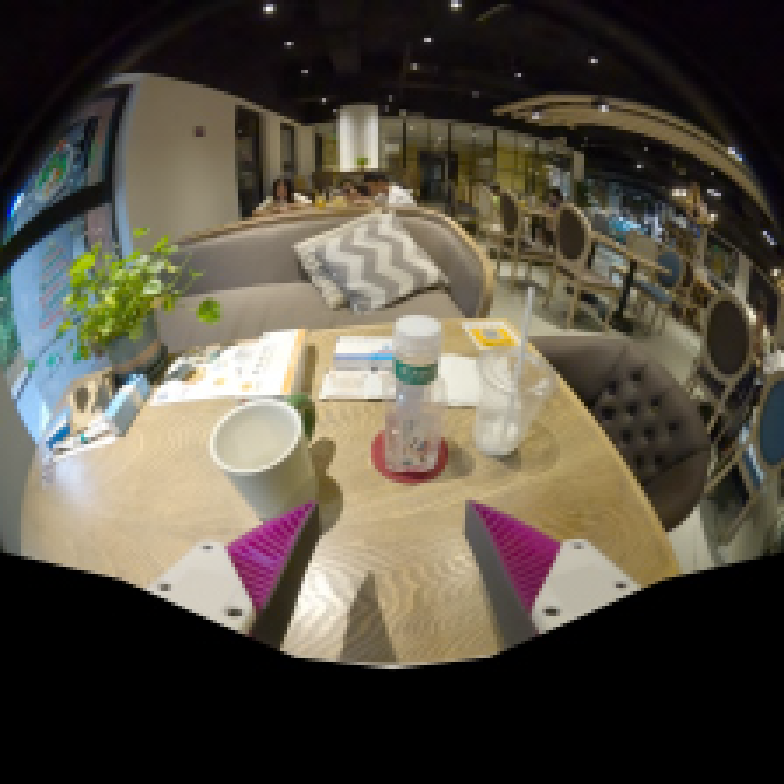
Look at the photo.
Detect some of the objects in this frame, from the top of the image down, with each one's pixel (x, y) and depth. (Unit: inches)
wooden dining chair: [509, 236]; 99.0 in
wooden dining chair: [575, 239]; 67.2 in
gray chevron pillow: [376, 264]; 43.0 in
gray sofa: [253, 267]; 49.3 in
yellow card: [495, 334]; 22.1 in
open paper menu: [267, 365]; 15.4 in
clear glass with straw: [516, 383]; 11.6 in
clear plastic bottle: [414, 407]; 10.5 in
white ceramic mug: [260, 446]; 11.1 in

